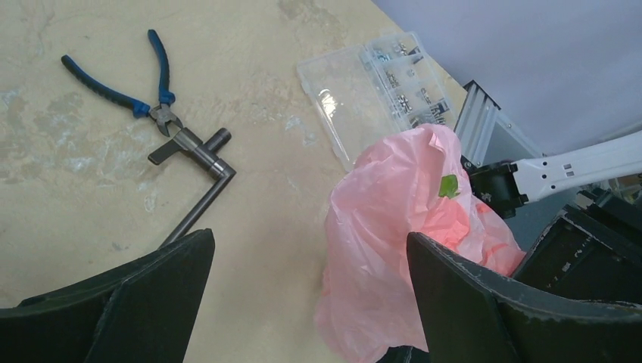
If this image is rotated 90 degrees clockwise, would the green leaf at <449, 187> end up above or below the gripper? -> below
Someone directly behind the camera, looking where it looks, wants to face the green leaf at <449, 187>. Should they turn left or right? -> right
